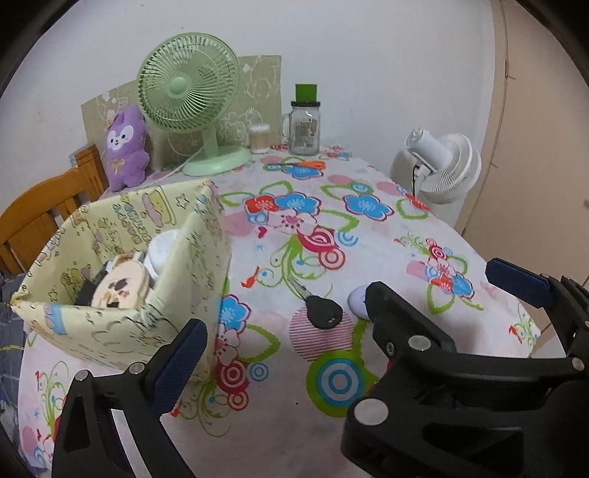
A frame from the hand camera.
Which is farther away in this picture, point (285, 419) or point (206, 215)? It's point (206, 215).
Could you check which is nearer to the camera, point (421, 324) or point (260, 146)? Point (421, 324), by the look of it.
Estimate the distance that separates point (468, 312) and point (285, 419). Straight line: 21.1 cm.
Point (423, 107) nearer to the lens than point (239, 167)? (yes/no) no
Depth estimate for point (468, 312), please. It's 19.0 cm away.
